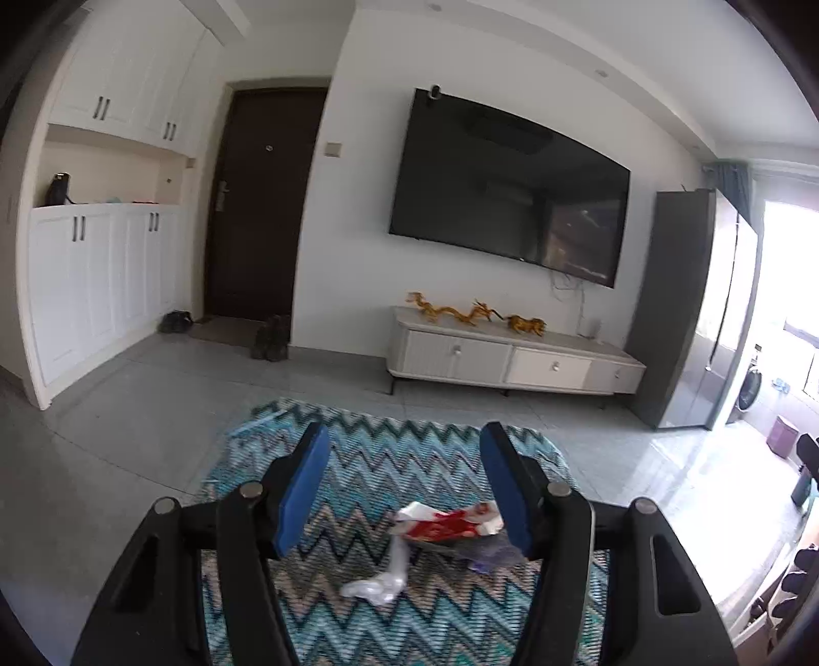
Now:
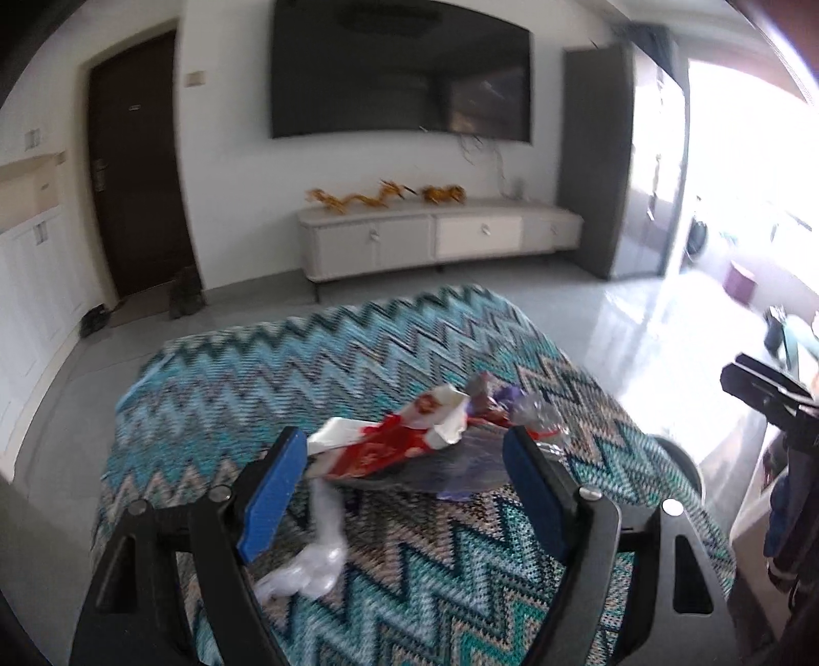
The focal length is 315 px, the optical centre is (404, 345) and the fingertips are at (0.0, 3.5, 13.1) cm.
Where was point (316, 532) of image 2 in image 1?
[387, 567]
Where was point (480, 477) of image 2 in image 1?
[501, 559]
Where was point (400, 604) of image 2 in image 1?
[426, 623]
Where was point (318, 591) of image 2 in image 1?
[380, 601]
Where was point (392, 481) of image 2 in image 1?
[446, 548]
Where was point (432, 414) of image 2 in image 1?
[483, 515]
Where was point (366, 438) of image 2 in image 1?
[436, 520]
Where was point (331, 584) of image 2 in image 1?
[390, 599]
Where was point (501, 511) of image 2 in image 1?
[506, 586]
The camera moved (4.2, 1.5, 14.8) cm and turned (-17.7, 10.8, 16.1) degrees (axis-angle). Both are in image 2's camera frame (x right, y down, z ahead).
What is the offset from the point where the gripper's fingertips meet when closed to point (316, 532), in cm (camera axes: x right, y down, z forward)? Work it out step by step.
Same point in image 1: (387, 567)
Lens distortion: too large to triangulate
Depth ≈ 18.7 cm
Right of the camera ≈ -6.2 cm
Down from the camera ≈ 13.1 cm
Offset = (right, down, depth) − fingertips = (-6.2, 13.1, 18.7) − (0.0, 3.5, 13.1) = (-6.2, 9.6, 5.6) cm
Would the fingertips close on that exact spot? no
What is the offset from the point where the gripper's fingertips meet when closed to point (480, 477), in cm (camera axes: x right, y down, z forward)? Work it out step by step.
Same point in image 1: (501, 559)
Lens distortion: too large to triangulate
Depth ≈ 21.8 cm
Right of the camera ≈ 5.7 cm
Down from the camera ≈ 9.9 cm
Offset = (right, down, depth) − fingertips = (5.7, 9.9, 21.8) − (0.0, 3.5, 13.1) = (5.7, 6.4, 8.7) cm
Would the fingertips close on that exact spot? no
